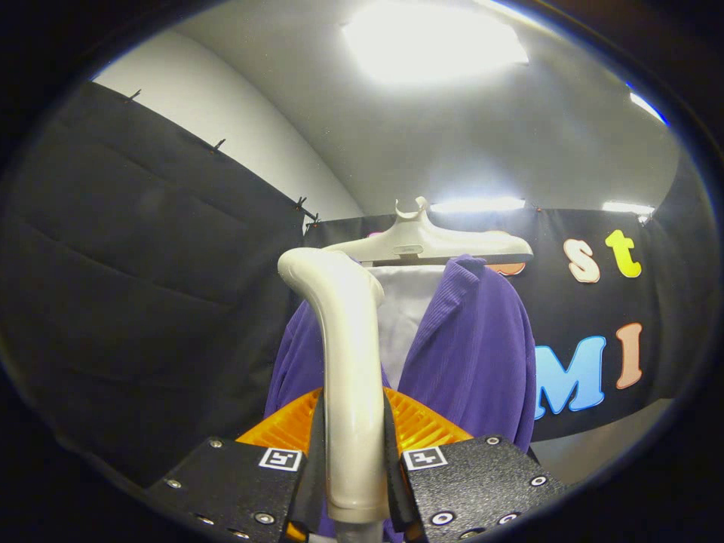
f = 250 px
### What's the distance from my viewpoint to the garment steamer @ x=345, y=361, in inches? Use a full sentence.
The garment steamer @ x=345, y=361 appears at a camera distance of 4.7 inches.

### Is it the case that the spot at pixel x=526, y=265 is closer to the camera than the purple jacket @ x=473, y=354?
no

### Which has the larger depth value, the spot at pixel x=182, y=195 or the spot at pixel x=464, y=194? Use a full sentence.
Between the spot at pixel x=182, y=195 and the spot at pixel x=464, y=194, the greater distance from the camera belongs to the spot at pixel x=464, y=194.

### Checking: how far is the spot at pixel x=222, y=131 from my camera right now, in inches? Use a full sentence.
The spot at pixel x=222, y=131 appears at a camera distance of 45.3 inches.

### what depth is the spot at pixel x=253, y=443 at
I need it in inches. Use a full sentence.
The camera is separated from the spot at pixel x=253, y=443 by 2.7 inches.

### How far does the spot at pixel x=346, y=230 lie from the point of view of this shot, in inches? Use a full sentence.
The spot at pixel x=346, y=230 is at a depth of 43.4 inches.

